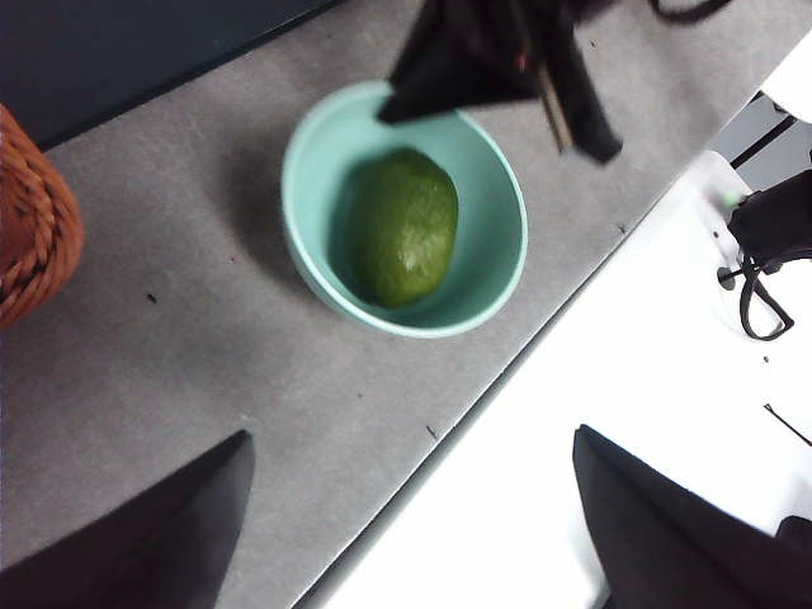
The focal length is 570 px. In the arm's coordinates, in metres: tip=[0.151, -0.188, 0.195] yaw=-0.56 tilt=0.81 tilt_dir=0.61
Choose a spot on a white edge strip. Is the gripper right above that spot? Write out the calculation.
White edge strip: pixel (508, 509)
Where the gripper would land: (277, 492)
Error right in the image ≈ 0.130 m
Error up in the image ≈ -0.007 m
Image right, in the arm's axes = (cos(yaw), sin(yaw)) = (cos(-0.56), sin(-0.56)) = (0.847, -0.531)
Image up, in the arm's axes = (-sin(yaw), cos(yaw)) = (0.531, 0.847)
Move = error right × image right + error up × image up = 0.130 × (0.847, -0.531) + (-0.007) × (0.531, 0.847) = (0.106, -0.075) m
New position = tip + move = (0.151, -0.188) + (0.106, -0.075) = (0.257, -0.263) m
Distance to move = √(0.106² + (-0.075)²) = 0.130 m
Lined up (within 0.02 m)? 0.130 ≥ 0.02, so no
